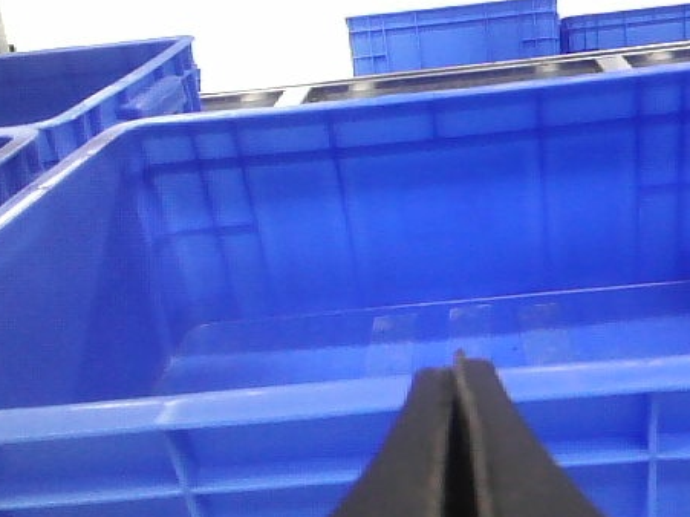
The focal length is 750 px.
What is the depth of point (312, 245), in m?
0.54
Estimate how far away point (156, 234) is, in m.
0.53
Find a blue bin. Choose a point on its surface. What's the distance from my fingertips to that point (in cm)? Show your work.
Where the fingertips would meet: pixel (459, 421), depth ~ 11.7 cm
Blue bin: pixel (508, 29), depth ~ 156.7 cm
Forward = object depth - fingertip depth = 156.7 - 11.7 = 145.0 cm
Right of the fingertips ~ 13.9 cm
Down from the fingertips ~ -41.7 cm
Straight-line distance = sqrt(forward**2 + right**2 + down**2) = sqrt(145.0**2 + 13.9**2 + (-41.7)**2) = 151.5 cm
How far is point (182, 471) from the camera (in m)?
0.22
